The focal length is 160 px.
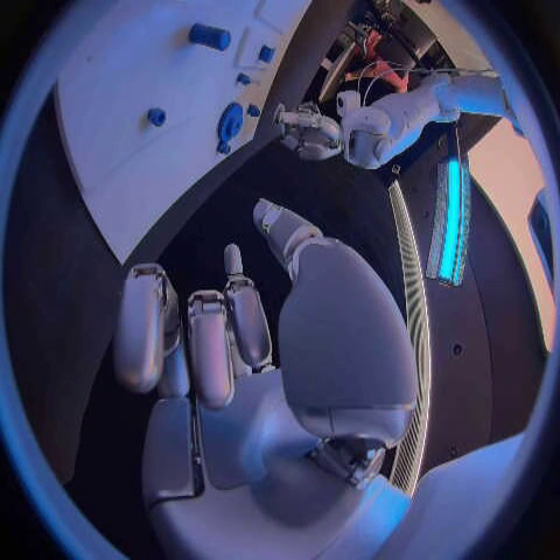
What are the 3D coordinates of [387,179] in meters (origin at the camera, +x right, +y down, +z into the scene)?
(1.937, -1.405, 2.104)

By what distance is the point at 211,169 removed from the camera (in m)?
0.29

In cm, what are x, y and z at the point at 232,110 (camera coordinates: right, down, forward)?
(-7.2, -22.5, 19.7)

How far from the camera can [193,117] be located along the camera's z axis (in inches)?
5.68

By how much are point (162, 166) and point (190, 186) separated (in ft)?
0.31

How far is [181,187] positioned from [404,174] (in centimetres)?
324.0

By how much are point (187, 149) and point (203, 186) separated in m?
0.12

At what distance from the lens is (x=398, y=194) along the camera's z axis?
185.0 centimetres

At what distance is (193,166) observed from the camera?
214 mm

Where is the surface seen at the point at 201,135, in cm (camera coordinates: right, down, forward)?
(-11.3, -17.5, 18.5)

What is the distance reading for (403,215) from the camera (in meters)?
1.63

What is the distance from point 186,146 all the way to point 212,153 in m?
0.09

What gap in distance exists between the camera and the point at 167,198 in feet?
0.64

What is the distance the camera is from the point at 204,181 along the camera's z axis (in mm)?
288

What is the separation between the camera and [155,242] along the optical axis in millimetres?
230

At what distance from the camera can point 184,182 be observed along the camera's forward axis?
0.22 meters

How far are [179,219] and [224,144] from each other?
149 mm
